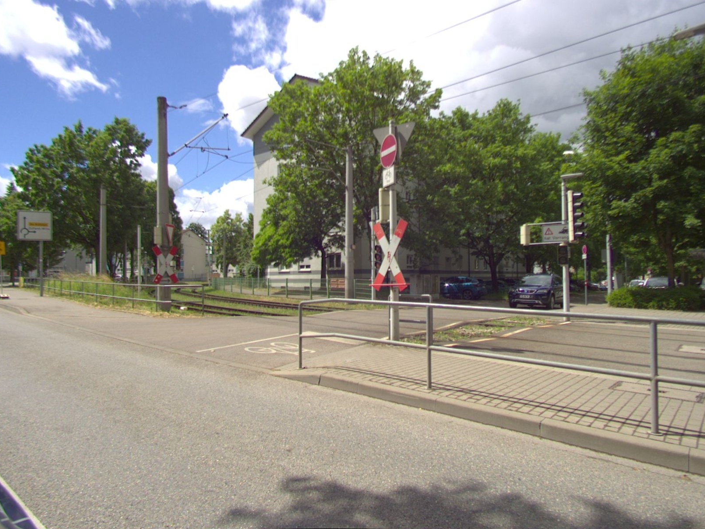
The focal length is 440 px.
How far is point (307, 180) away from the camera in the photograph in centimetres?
2381

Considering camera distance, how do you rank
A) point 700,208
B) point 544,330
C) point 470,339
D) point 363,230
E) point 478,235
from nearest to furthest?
point 470,339, point 544,330, point 700,208, point 363,230, point 478,235

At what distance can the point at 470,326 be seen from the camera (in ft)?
37.6

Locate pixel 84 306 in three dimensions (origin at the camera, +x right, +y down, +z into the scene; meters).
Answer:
(-11.02, 1.68, 17.63)

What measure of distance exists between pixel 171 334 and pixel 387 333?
487 centimetres

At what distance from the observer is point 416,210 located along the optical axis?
76.5ft

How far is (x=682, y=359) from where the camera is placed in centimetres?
697

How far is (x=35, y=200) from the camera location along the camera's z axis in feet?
120

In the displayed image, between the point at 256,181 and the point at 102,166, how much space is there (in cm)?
1304

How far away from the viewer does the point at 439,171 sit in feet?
79.7

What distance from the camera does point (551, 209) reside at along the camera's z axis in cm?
3612

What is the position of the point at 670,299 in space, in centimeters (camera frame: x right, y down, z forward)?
(1256, 135, 1795)

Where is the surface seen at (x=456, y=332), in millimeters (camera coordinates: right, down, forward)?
(2472, 1564, 10614)

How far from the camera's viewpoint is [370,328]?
11040 mm

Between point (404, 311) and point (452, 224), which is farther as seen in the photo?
point (452, 224)

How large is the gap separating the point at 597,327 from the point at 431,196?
1365 centimetres

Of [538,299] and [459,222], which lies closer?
[538,299]

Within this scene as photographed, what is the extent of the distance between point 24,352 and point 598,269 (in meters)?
80.1

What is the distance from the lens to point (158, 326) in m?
11.2

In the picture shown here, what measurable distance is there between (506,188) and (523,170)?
279 centimetres

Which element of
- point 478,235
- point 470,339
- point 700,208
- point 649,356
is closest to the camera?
point 649,356

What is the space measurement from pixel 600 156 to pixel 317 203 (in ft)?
52.8

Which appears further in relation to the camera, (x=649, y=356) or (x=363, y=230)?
(x=363, y=230)
